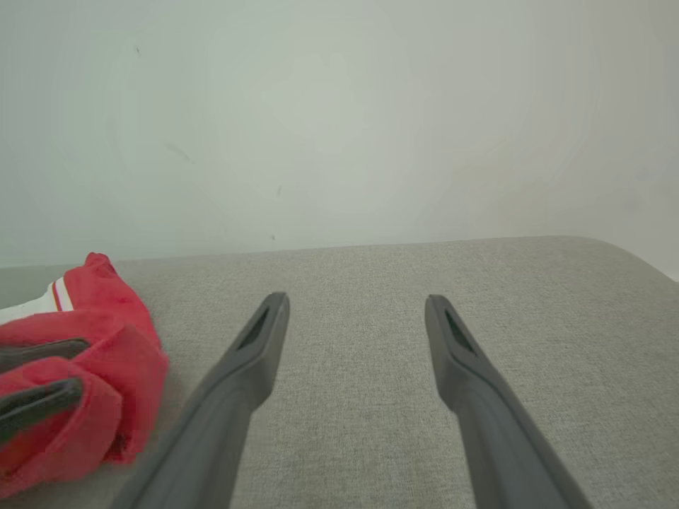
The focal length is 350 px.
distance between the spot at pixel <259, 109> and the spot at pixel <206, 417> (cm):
61.6
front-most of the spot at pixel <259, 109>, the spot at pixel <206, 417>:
spot at pixel <206, 417>
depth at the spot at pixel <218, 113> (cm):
61.3
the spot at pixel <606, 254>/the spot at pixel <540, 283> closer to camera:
spot at pixel <540, 283>
